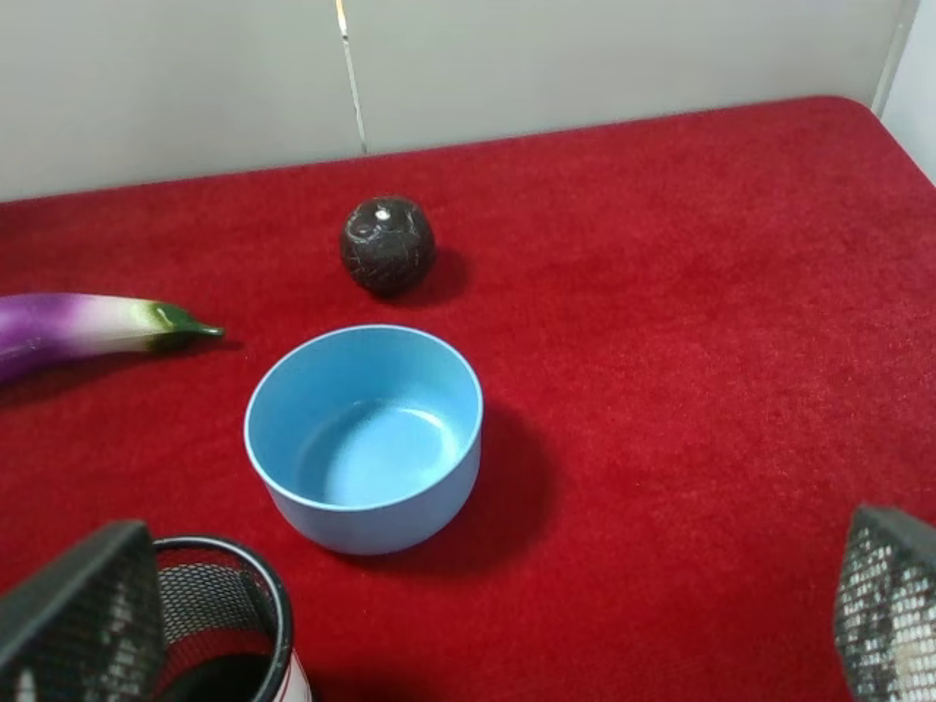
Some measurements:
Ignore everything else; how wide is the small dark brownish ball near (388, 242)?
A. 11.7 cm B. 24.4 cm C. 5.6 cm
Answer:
C.
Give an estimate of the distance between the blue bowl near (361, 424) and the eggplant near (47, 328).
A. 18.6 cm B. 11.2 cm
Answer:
A.
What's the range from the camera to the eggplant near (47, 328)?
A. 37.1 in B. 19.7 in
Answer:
B.
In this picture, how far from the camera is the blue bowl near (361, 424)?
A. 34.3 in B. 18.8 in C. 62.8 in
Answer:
B.
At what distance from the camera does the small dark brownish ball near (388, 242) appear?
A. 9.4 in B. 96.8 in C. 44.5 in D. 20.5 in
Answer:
D.
